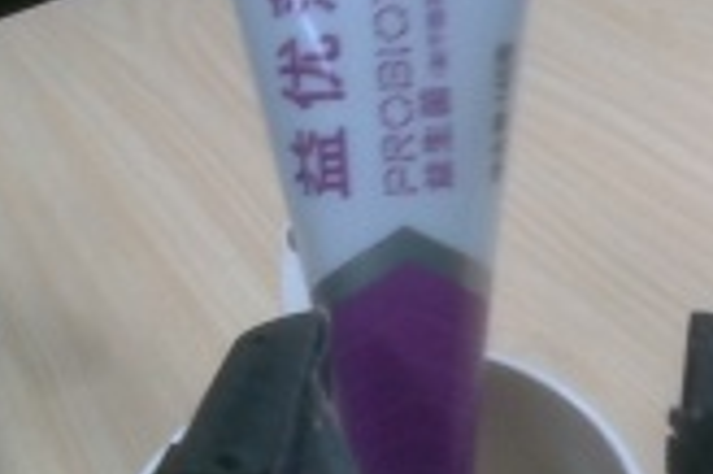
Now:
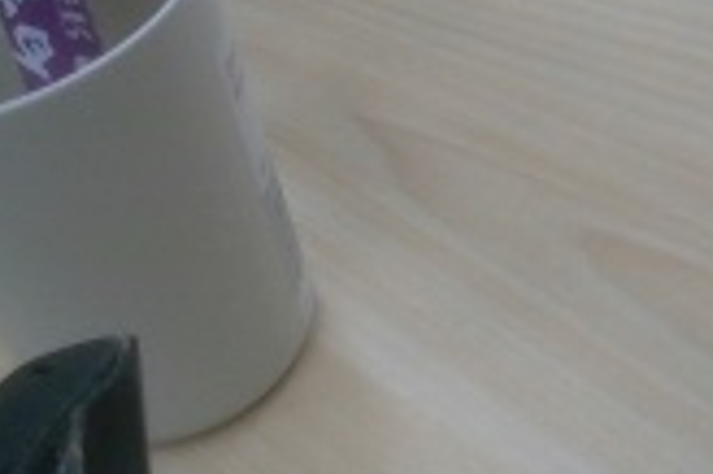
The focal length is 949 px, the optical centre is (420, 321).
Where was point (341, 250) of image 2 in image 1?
out of view
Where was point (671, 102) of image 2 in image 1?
out of view
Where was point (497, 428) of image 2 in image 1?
out of view
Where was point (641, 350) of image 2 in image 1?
out of view
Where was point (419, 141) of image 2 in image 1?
out of view
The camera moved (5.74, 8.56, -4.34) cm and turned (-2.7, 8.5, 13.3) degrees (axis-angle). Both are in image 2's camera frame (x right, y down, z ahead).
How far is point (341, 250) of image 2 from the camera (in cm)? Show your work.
Same point in image 1: out of view, so can't triangulate
Estimated depth ≈ 25.4 cm
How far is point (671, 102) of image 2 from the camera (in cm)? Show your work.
Same point in image 1: out of view, so can't triangulate
Estimated depth ≈ 27.1 cm
